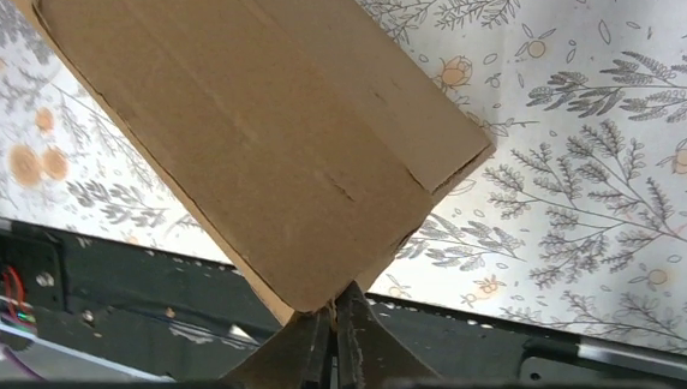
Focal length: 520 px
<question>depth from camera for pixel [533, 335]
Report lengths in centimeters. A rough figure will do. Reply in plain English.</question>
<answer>Depth: 33 centimetres.</answer>
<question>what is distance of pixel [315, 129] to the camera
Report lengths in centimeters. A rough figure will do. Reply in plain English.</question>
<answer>Looks like 16 centimetres.</answer>
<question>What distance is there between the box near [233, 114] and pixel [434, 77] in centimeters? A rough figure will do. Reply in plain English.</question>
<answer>Close to 20 centimetres.</answer>
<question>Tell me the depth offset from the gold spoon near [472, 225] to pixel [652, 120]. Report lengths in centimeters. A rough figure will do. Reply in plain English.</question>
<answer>The camera can't see the gold spoon from here.</answer>
